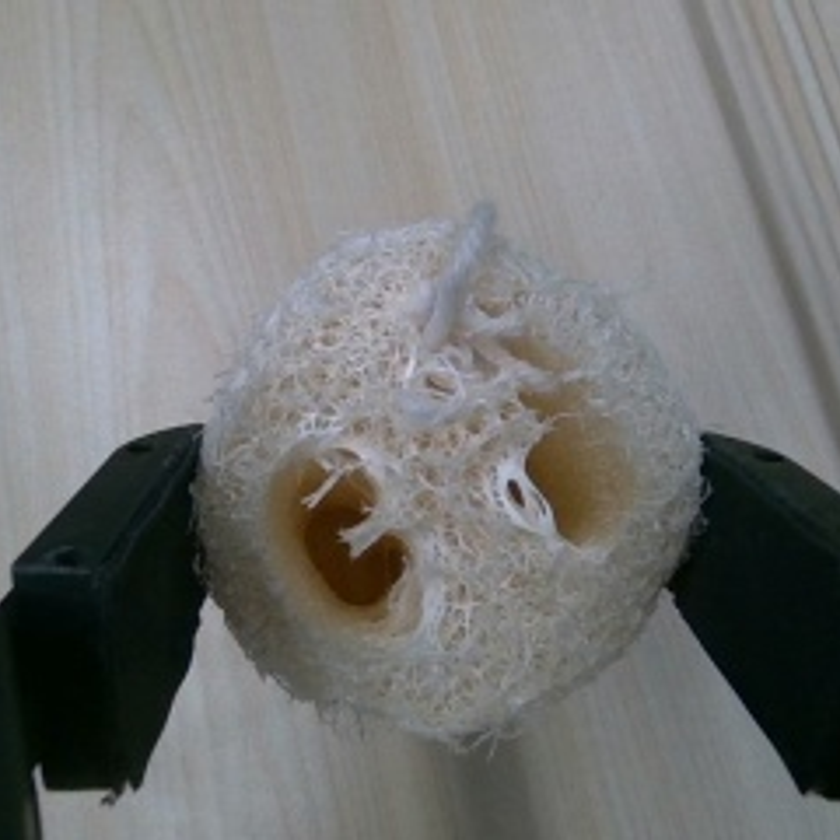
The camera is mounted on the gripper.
(1) In this image, is the loofah sponge narrower than 0.099 m?
Solution: yes
(2) Find the distance between the loofah sponge and the camera.
Solution: roughly 0.077 m
